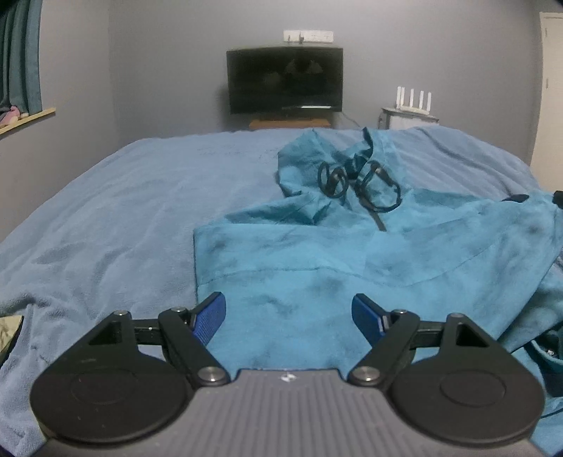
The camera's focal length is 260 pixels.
depth check: the point at (x=339, y=343) vs the point at (x=376, y=223), which is farther

the point at (x=376, y=223)

depth check: the pale blue blanket at (x=123, y=211) vs the point at (x=325, y=364), which is farther

the pale blue blanket at (x=123, y=211)

depth check: the point at (x=104, y=326) vs the black drawcord at (x=358, y=187), which is farther

the black drawcord at (x=358, y=187)

depth check: the point at (x=431, y=122) vs the point at (x=253, y=146), which is farther

the point at (x=431, y=122)

